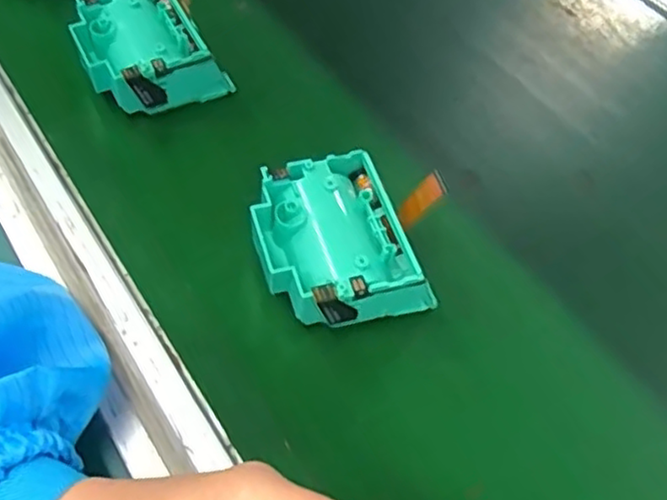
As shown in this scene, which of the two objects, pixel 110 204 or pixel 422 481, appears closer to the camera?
pixel 422 481

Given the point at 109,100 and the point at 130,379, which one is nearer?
the point at 130,379

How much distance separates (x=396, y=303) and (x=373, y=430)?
5.6 cm

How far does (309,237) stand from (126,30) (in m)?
0.171

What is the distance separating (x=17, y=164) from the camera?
345 mm

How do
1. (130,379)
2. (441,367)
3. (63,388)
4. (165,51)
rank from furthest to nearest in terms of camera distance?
(165,51)
(441,367)
(130,379)
(63,388)

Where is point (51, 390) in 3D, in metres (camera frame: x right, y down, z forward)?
(-0.101, 0.051, 0.234)

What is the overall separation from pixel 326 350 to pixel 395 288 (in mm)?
47

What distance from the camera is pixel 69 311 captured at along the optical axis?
0.895 ft

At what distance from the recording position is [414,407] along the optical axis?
308mm

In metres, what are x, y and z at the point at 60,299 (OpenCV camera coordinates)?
(-0.115, 0.021, 0.271)

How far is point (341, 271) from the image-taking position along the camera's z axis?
29.4 cm

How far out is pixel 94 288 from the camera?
31.3cm

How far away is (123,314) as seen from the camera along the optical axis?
1.014 ft

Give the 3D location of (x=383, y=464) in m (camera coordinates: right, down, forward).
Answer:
(0.020, 0.090, 0.295)

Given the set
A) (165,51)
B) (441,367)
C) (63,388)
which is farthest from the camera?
(165,51)

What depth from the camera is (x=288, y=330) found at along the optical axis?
1.047 ft

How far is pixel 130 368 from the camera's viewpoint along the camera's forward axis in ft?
0.973

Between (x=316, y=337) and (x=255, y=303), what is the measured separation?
0.033 meters

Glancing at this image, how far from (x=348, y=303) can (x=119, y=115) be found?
18.7cm

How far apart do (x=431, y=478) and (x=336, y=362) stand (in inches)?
2.44

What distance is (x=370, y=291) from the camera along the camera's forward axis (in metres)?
0.292

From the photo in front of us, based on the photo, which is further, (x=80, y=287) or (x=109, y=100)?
(x=109, y=100)
